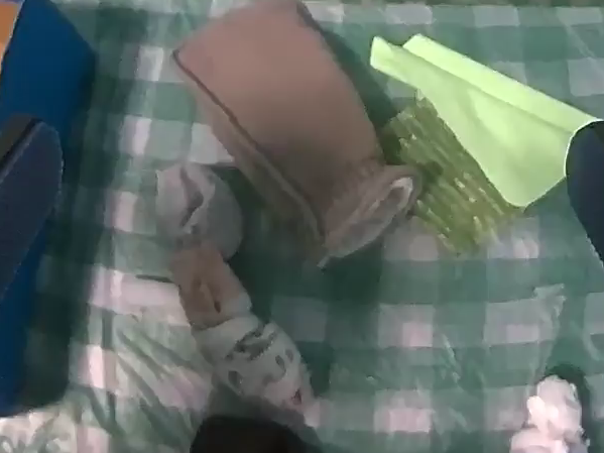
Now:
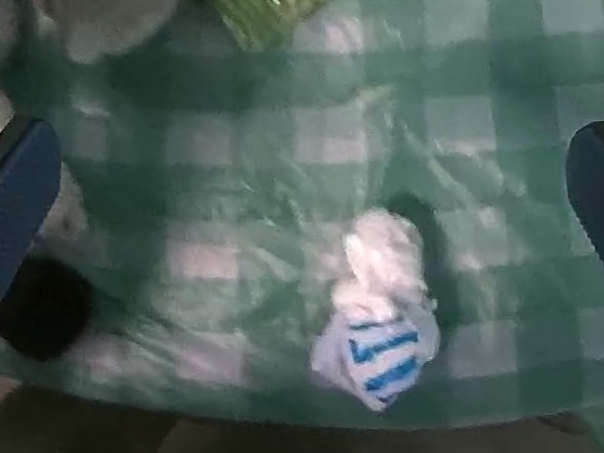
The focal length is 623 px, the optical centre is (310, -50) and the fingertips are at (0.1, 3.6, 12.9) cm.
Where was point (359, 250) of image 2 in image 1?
[540, 408]
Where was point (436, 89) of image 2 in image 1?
[594, 287]
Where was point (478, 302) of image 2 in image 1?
out of view
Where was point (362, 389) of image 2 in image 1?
out of view
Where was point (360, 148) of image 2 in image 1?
[534, 332]
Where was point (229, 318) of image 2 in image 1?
out of view
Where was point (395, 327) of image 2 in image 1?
out of view
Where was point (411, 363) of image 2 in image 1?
out of view
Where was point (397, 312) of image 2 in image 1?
[568, 449]
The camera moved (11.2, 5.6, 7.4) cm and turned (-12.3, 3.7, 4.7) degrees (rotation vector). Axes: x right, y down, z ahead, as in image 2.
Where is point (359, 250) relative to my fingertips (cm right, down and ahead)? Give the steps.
Same point in image 1: (540, 408)
Lens distortion: too large to triangulate
Depth by eye ≈ 25.3 cm
Right of the camera ≈ 2.2 cm
Down from the camera ≈ 13.3 cm
Offset = (right, down, depth) - fingertips = (2.2, 13.3, 25.3) - (0.1, 3.6, 12.9) = (2.1, 9.7, 12.4) cm
Between the fingers? no
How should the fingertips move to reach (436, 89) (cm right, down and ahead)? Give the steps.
Same point in image 1: (594, 287)
Lens distortion: too large to triangulate
Depth by eye ≈ 30.8 cm
Right of the camera ≈ 6.4 cm
Down from the camera ≈ 7.1 cm
Offset = (right, down, depth) - fingertips = (6.4, 7.1, 30.8) - (0.1, 3.6, 12.9) = (6.3, 3.5, 17.9) cm
Between the fingers? no
